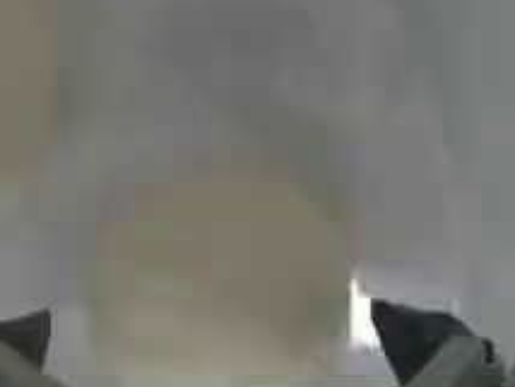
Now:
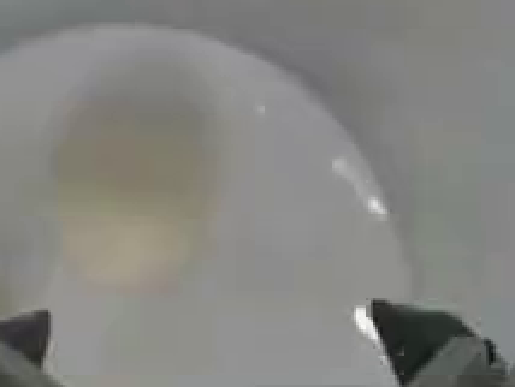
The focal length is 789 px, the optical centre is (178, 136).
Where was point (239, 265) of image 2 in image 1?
[137, 174]
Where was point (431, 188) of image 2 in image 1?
[488, 21]
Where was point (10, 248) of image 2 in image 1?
out of view
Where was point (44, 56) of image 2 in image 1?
out of view
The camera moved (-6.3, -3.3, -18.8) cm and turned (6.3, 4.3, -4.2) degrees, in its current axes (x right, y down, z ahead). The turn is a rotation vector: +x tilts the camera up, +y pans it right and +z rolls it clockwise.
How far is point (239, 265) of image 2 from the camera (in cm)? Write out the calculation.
Same point in image 1: (137, 174)
Lens distortion: small
Without the rotation = (137, 174) rotated by (-6.3, -4.3, 4.2) degrees = (71, 257)
Disparity in x = 71 - 239 = -168 px
Pixels from centre = 71 - 178 = -107 px
Depth = (focal length · move right - pixels from centre · move ahead) / disparity = (789 · (-6.3) - (-107) · (-18.8)) / (-168) = (-4970.7 - 2011.6) / (-168) = -6982.3 / (-168) = 41.6 cm
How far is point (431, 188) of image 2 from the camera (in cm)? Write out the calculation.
Same point in image 1: (488, 21)
Lens distortion: small
Without the rotation = (488, 21) rotated by (-6.3, -4.3, 4.2) degrees = (423, 130)
Disparity in y = 130 - 188 = -58 px
Pixels from centre = 130 - 136 = -6 px
Depth = (focal length · move down - pixels from centre · move ahead) / disparity = (789 · (-3.3) - (-6) · (-18.8)) / (-58) = (-2603.7 - 112.8) / (-58) = -2716.5 / (-58) = 46.8 cm
